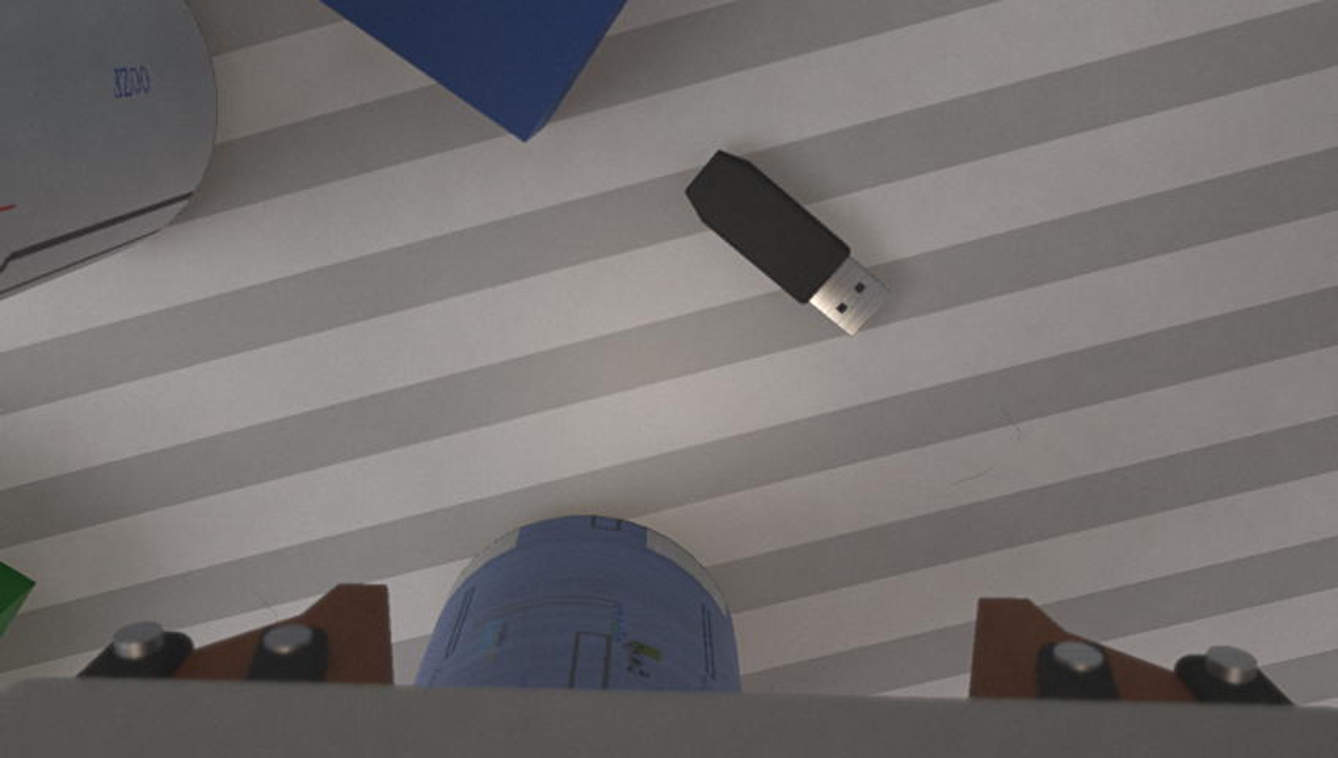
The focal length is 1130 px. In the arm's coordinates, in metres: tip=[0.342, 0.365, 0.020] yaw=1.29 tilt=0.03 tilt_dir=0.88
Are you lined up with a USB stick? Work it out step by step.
USB stick: at (784, 240)
Spot straight below the gripper: (671, 395)
Gap right in the image ≈ 0.021 m
Gap up in the image ≈ 0.035 m
Image right, in the arm's axes = (cos(yaw), sin(yaw)) = (cos(1.29), sin(1.29)) = (0.277, 0.961)
Image up, in the arm's axes = (-sin(yaw), cos(yaw)) = (-0.961, 0.277)
Move = gap right × image right + gap up × image up = 0.021 × (0.277, 0.961) + 0.035 × (-0.961, 0.277) = (-0.028, 0.030) m
Goal = tip + move = (0.342, 0.365) + (-0.028, 0.030) = (0.314, 0.395) m
Distance to move = √((-0.028)² + 0.030²) = 0.041 m
Lined up (within 0.02 m)? 0.041 ≥ 0.02, so no
